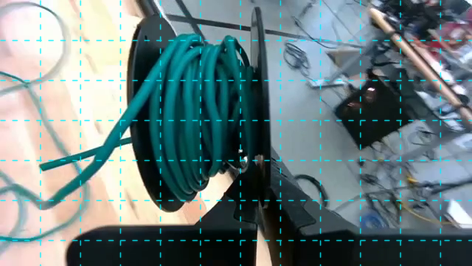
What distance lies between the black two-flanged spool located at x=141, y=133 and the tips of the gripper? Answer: 5.4 cm.
